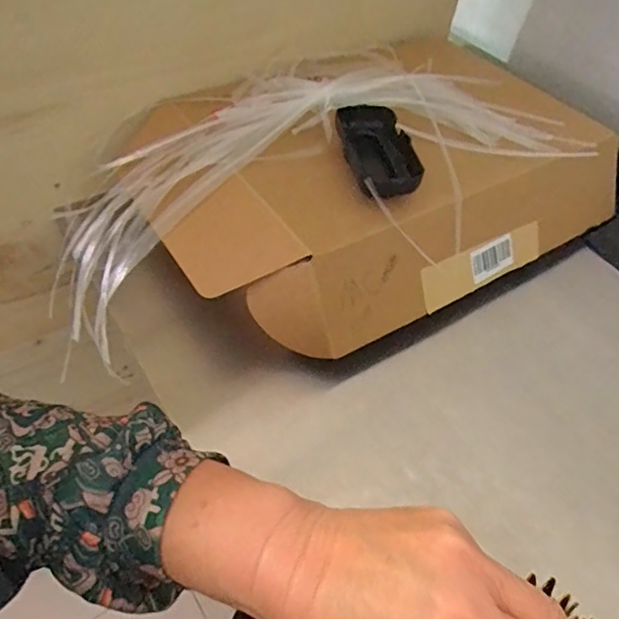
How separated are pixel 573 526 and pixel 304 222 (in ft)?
0.92

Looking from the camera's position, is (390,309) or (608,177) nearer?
(390,309)

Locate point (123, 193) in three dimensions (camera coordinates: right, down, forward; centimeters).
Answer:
(-16.0, -10.0, 46.5)

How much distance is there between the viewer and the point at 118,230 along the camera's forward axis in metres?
0.45

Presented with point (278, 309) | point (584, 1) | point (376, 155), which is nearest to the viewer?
point (278, 309)

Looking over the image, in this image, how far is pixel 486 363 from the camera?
444 millimetres

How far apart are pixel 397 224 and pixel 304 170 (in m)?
0.09

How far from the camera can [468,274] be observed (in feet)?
1.49

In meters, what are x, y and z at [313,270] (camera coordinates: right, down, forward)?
(0.003, -0.028, 0.387)

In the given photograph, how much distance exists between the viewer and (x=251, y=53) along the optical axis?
1.764ft

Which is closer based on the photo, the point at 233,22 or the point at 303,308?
the point at 303,308

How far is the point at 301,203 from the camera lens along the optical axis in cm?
41.8

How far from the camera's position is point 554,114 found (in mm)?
526

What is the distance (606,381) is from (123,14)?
1.668 feet

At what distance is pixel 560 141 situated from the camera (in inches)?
19.73

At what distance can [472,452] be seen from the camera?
39.0cm

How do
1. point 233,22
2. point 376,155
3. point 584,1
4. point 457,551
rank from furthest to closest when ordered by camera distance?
point 584,1
point 233,22
point 376,155
point 457,551

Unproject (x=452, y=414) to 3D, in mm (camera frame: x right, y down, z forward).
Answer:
(109, 80, 411)

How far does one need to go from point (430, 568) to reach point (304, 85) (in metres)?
0.40

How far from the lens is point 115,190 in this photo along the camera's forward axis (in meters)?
0.47

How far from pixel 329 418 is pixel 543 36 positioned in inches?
22.41

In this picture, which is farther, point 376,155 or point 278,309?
point 376,155

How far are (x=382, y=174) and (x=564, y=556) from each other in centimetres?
29.9
